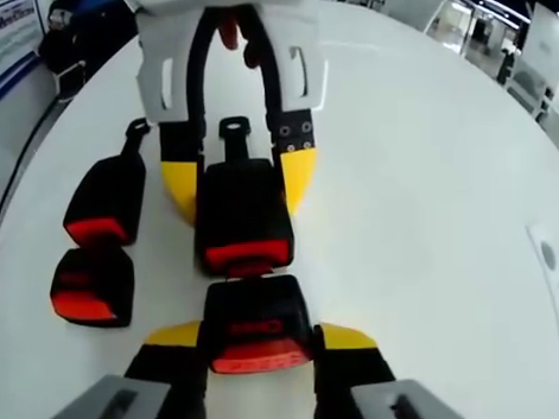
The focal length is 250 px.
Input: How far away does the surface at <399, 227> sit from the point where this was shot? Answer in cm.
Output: About 17 cm.
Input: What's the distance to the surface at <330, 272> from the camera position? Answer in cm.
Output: 15 cm from the camera.
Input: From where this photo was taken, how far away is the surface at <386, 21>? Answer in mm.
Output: About 788 mm.
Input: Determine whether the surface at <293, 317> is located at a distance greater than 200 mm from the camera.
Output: no
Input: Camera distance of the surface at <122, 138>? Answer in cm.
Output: The depth is 21 cm.
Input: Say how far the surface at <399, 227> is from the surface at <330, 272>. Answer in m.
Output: Best guess: 0.07 m.
